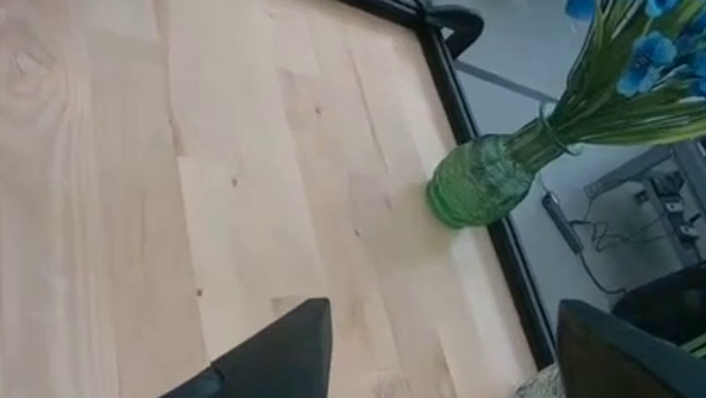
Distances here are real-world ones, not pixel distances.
(1) How much distance lies between the spot at pixel x=508, y=258 and the spot at pixel x=656, y=134, point to point?
Solution: Approx. 18.2 centimetres
(2) What depth would a depth sensor at the camera report for the spot at pixel x=656, y=134?
Solution: Approx. 37.7 centimetres
(3) How far away from the viewer does the spot at pixel x=207, y=380 sit?
Solution: Approx. 7.0 centimetres
(4) camera to the spot at pixel x=234, y=353 distance pls
Solution: Approx. 7.8 centimetres
